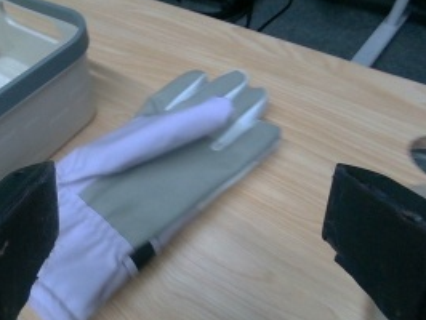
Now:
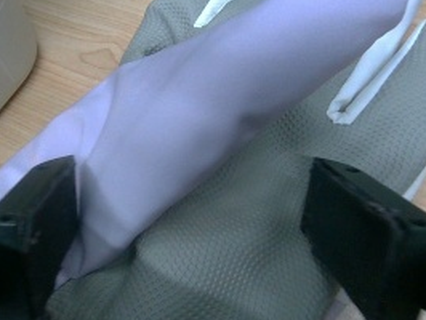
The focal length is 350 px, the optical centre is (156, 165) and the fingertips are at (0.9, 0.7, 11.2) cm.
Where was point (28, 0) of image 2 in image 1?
[96, 89]
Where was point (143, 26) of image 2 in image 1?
[144, 106]
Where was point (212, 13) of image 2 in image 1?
[174, 105]
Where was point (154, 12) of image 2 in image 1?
[150, 100]
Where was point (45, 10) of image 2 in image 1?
[103, 94]
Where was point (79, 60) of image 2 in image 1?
[113, 117]
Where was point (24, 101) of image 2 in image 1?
[85, 132]
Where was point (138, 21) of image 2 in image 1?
[143, 103]
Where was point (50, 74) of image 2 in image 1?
[99, 122]
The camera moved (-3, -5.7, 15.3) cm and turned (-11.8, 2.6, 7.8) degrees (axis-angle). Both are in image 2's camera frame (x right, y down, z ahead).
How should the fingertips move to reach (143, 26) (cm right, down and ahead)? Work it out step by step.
Match in image 1: (144, 106)
Lens distortion: small
With the camera's turn undone = (144, 106) rotated by (11.8, -2.6, -7.8) degrees = (113, 31)
Shift in x = 113 - 143 = -30 px
Pixels from centre = 113 - 156 = -43 px
Depth = (focal length * move right - pixels from centre * move ahead) / shift = (350 * (-3) - (-43) * 15.3) / (-30) = (-1050 - (-657.9)) / (-30) = -392.1 / (-30) = 13.1 cm
Right of the camera = (x - centre x) * depth / focal length = (143 - 156) * 13.1 / 350 = -0.5 cm
Down from the camera = (y - centre y) * depth / focal length = (26 - 165) * 13.1 / 350 = -5.2 cm
From the fingertips = (right, down, depth) - fingertips = (-0.5, -5.2, 13.1) - (0.9, 0.7, 11.2) = (-1.4, -5.9, 1.9) cm
If I closed now, would that point be between the fingertips? no
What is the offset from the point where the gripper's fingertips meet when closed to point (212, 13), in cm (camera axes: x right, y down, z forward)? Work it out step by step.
Match in image 1: (174, 105)
Lens distortion: small
With the camera's turn undone = (174, 105) rotated by (11.8, -2.6, -7.8) degrees = (145, 26)
Shift in x = 145 - 212 = -67 px
Pixels from centre = 145 - 156 = -11 px
Depth = (focal length * move right - pixels from centre * move ahead) / shift = (350 * (-3) - (-11) * 15.3) / (-67) = (-1050 - (-168.3)) / (-67) = -881.7 / (-67) = 13.2 cm
Right of the camera = (x - centre x) * depth / focal length = (212 - 156) * 13.2 / 350 = 2.1 cm
Down from the camera = (y - centre y) * depth / focal length = (13 - 165) * 13.2 / 350 = -5.7 cm
From the fingertips = (right, down, depth) - fingertips = (2.1, -5.7, 13.2) - (0.9, 0.7, 11.2) = (1.2, -6.4, 2.0) cm
If I closed now, would that point be between the fingertips? no
